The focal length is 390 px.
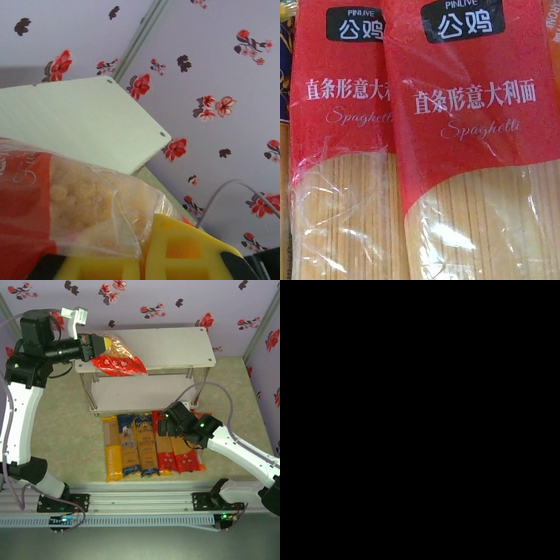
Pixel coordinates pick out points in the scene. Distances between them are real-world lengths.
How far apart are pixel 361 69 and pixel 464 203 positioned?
0.300 feet

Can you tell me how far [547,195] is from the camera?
197mm

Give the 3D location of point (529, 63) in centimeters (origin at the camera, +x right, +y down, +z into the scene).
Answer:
(5.3, -3.7, 19.4)

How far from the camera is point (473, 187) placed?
19.5cm

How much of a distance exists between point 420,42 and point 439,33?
0.034 feet

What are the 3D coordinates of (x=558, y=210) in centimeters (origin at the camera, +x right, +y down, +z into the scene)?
(6.8, 3.5, 19.9)

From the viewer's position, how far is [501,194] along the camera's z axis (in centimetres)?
19.5

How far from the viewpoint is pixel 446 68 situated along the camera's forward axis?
0.631 feet

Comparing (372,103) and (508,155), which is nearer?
(508,155)

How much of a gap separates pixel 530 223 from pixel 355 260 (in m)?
0.091

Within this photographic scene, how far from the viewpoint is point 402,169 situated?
204 millimetres

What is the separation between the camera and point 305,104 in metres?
0.212

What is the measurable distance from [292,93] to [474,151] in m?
0.106

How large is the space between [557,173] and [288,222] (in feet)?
0.481

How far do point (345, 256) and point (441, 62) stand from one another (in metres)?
0.111

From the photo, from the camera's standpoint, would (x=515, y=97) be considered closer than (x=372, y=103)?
Yes

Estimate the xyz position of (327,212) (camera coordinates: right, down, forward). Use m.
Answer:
(-0.049, 0.038, 0.203)

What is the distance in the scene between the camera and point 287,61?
0.754ft

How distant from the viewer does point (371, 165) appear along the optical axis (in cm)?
21.2

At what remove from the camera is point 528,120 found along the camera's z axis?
193 mm
